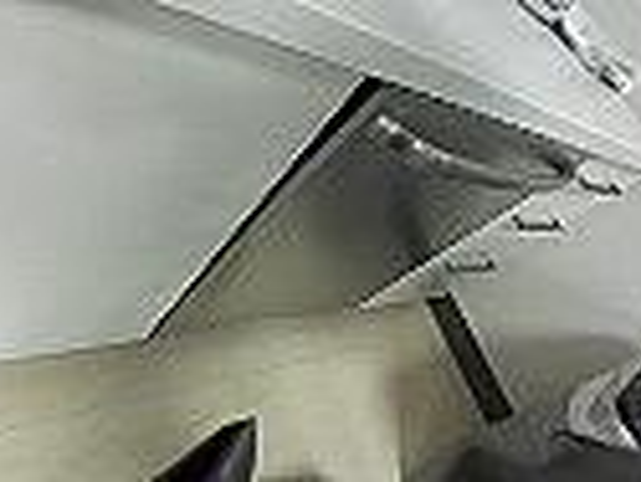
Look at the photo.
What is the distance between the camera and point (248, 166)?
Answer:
55.2 cm.
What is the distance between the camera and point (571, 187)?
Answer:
103.5 cm.
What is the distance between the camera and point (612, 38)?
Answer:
132.4 cm.
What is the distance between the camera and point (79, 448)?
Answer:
88.3 cm.
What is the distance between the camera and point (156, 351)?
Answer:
105.8 cm.
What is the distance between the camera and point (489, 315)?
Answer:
161.5 cm.
